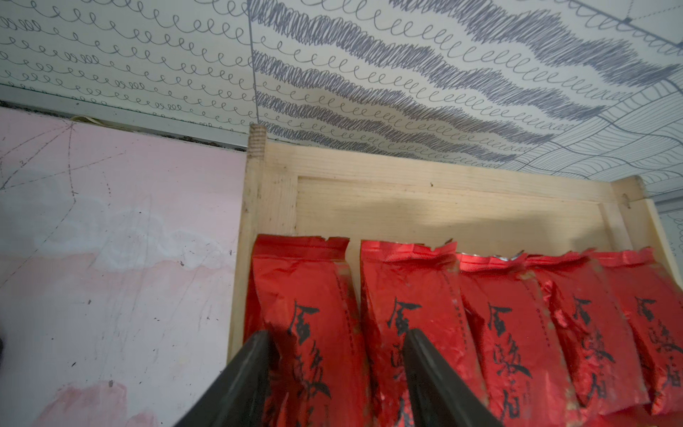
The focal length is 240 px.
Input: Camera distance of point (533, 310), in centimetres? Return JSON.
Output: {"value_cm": 12.5}
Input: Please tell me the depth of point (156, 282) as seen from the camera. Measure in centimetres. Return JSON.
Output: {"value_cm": 28.8}
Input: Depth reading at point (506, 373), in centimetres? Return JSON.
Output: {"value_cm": 11.2}
